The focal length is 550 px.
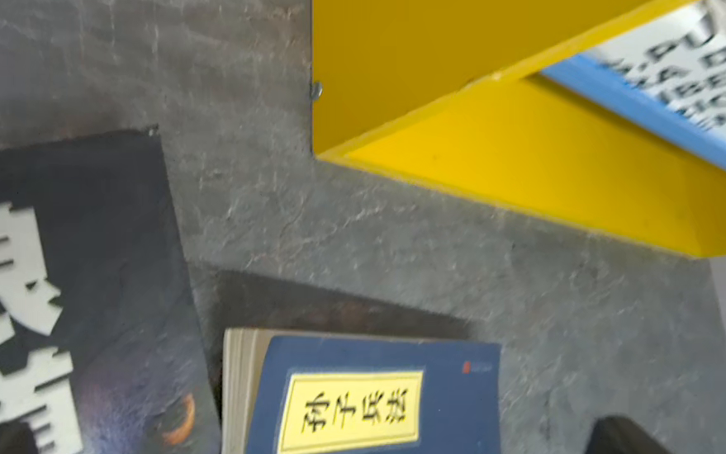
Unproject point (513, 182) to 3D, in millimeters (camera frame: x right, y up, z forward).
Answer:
(107, 34, 422)

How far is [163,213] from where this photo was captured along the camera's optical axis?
0.723 feet

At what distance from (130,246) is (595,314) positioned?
389mm

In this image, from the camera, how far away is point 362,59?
0.29m

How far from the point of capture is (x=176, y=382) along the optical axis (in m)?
0.22

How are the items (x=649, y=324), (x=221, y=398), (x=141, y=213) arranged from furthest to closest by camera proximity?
(x=649, y=324)
(x=221, y=398)
(x=141, y=213)

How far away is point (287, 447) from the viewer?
0.772 ft

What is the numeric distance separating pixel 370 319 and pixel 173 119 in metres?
0.15

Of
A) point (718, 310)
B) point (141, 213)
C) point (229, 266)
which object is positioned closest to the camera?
point (141, 213)

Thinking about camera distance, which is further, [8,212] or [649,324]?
[649,324]

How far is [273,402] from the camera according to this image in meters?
0.23

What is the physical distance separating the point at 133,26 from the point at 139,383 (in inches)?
5.93

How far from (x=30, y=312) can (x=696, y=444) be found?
0.57m

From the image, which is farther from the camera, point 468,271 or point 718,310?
point 718,310

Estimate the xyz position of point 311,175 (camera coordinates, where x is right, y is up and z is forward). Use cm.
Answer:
(-2.9, 2.8, 30.7)

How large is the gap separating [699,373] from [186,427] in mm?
539

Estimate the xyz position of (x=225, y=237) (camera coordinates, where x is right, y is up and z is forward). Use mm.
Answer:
(-67, -4, 265)

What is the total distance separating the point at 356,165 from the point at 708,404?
456 millimetres

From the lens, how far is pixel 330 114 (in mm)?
302

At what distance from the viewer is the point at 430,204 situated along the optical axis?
37.1 centimetres

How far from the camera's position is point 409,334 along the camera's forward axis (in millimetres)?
337

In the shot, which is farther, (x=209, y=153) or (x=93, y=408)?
(x=209, y=153)

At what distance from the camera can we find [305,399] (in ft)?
0.79
